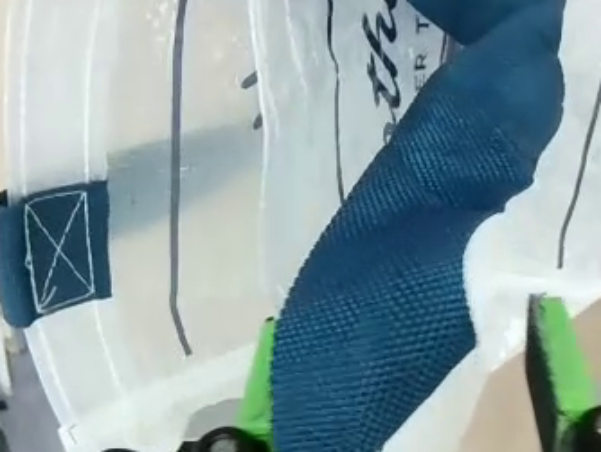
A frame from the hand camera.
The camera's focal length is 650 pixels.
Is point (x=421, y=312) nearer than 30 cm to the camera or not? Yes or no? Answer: yes
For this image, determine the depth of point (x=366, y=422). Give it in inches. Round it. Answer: 4 in
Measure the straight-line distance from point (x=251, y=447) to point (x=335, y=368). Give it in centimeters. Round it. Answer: 2 cm
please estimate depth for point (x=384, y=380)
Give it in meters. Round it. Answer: 0.11 m
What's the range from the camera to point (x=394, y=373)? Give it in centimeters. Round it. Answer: 11 cm
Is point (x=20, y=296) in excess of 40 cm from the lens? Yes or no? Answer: no
